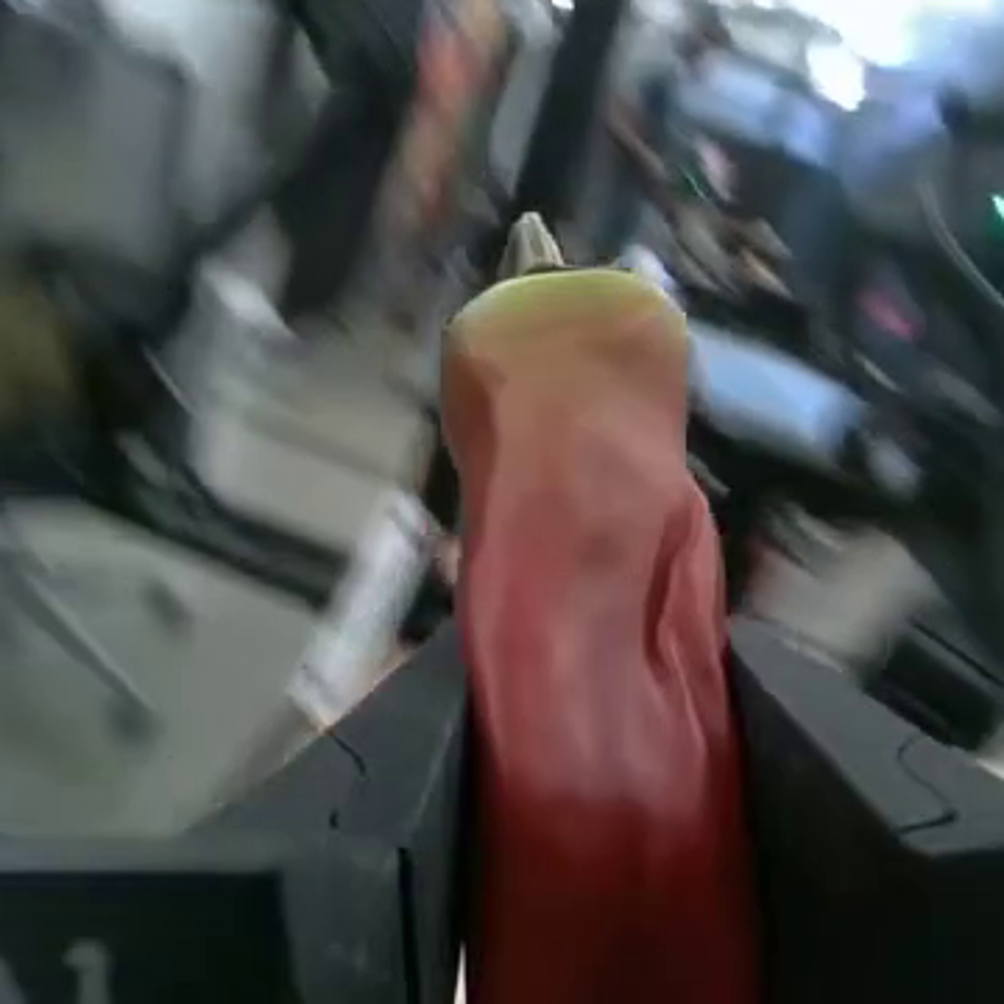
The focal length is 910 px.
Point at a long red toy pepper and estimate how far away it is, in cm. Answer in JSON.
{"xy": [612, 877], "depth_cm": 7.7}
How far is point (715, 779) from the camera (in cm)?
8.2
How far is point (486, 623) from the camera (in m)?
0.087
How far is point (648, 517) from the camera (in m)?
0.091
